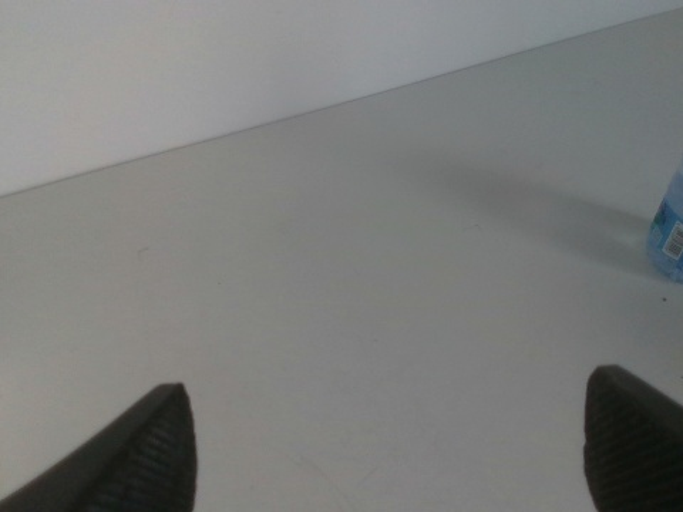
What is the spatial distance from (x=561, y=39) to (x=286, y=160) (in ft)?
1.20

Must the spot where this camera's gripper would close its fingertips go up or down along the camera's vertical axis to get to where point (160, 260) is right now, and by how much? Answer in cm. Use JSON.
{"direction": "up", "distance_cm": 2.7}

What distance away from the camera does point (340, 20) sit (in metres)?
0.60

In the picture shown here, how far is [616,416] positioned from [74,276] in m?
0.50

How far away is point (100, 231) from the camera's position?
1.848 ft

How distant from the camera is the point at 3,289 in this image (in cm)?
52.3

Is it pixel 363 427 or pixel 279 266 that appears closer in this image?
pixel 363 427

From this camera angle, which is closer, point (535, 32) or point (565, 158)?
point (565, 158)

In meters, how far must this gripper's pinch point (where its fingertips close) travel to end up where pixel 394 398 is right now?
0.33

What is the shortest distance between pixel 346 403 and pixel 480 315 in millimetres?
124

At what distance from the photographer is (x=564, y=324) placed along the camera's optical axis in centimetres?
47.4

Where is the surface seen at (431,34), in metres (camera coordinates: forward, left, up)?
(0.658, -0.093, 0.227)

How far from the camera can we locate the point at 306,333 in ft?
1.57

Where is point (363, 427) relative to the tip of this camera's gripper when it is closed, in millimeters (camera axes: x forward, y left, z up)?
(307, -4, -82)

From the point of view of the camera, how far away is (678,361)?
0.45 metres

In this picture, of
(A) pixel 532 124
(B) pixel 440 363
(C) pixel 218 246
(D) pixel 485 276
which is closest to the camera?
(B) pixel 440 363

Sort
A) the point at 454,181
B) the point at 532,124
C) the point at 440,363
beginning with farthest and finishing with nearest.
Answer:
the point at 532,124 > the point at 454,181 > the point at 440,363

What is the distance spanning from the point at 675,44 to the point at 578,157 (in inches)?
9.84

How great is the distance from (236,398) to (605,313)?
0.28 metres

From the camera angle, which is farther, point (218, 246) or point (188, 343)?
point (218, 246)

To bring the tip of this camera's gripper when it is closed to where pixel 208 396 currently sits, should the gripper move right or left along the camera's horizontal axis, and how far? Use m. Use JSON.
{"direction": "left", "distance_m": 0.101}

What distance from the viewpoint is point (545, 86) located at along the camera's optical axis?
0.68 m

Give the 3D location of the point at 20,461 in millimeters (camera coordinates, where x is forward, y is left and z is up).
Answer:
(424, 204, -131)

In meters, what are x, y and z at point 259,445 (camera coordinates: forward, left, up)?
(0.421, 0.053, -0.123)

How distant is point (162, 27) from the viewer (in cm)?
54.4

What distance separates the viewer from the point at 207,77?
0.59 metres

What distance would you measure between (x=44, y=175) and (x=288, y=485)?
0.37 metres
